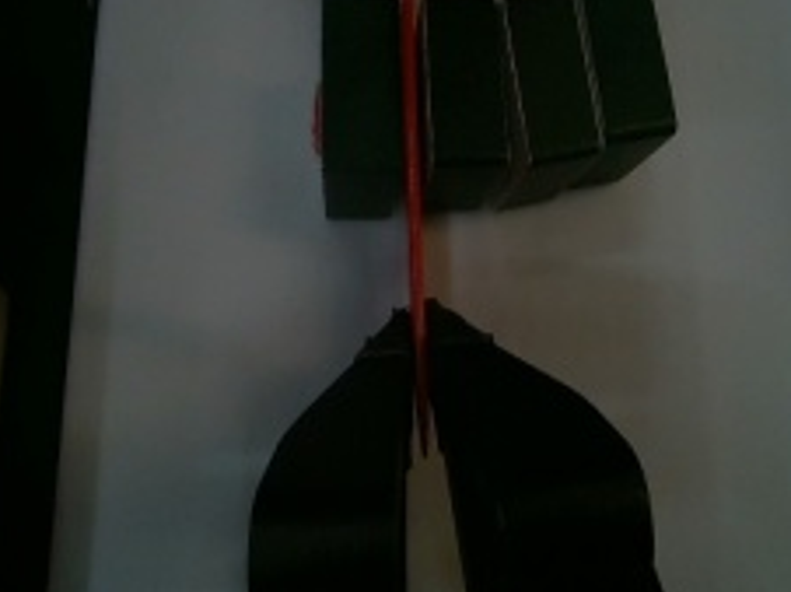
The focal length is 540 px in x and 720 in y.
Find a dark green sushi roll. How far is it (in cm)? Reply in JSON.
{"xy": [540, 96], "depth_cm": 13.1}
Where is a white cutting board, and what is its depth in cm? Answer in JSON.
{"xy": [208, 324], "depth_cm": 14.5}
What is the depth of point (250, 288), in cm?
14.8
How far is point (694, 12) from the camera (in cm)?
17.6
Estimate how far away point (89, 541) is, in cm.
13.3
